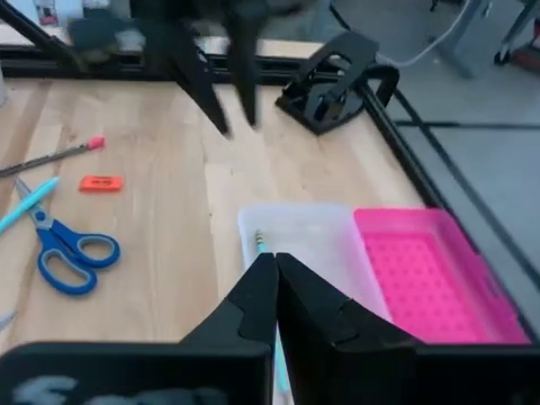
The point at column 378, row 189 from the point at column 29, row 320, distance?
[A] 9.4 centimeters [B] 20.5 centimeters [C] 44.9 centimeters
[C] 44.9 centimeters
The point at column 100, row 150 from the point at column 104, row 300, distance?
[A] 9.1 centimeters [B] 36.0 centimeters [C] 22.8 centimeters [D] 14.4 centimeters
[C] 22.8 centimeters
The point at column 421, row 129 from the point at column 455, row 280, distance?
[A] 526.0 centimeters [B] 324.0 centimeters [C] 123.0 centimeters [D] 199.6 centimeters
[D] 199.6 centimeters
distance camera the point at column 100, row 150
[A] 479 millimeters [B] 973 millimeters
[A] 479 millimeters
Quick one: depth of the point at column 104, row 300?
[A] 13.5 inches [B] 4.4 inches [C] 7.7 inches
[A] 13.5 inches
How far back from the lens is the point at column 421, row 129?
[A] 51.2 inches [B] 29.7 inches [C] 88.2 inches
[C] 88.2 inches
